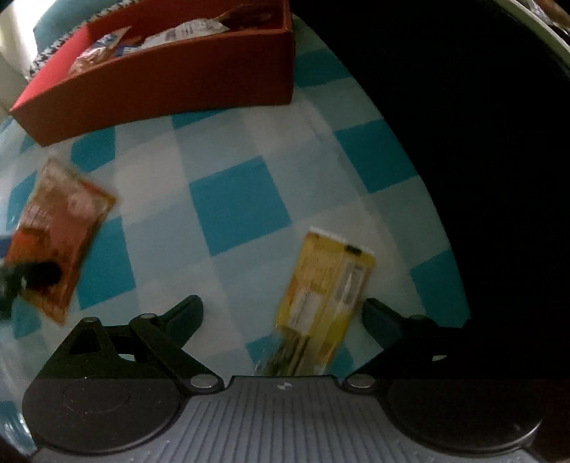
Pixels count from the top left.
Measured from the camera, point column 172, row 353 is 6.7 cm away.
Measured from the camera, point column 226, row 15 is 19.0 cm away.
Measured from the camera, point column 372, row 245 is 14.8 cm away.
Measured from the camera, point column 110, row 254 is 14.5 cm away.
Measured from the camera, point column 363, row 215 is 15.3 cm away.
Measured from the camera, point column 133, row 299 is 13.8 cm away.
